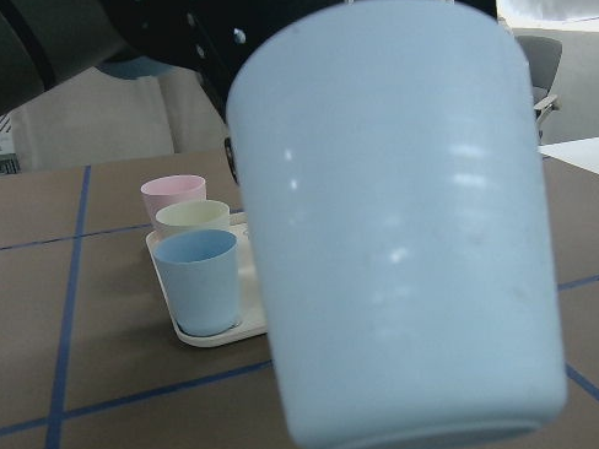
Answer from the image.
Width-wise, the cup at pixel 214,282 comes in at sixty-six millimetres.
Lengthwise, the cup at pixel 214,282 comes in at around one hundred one millimetres.
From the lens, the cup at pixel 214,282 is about five hundred six millimetres away.
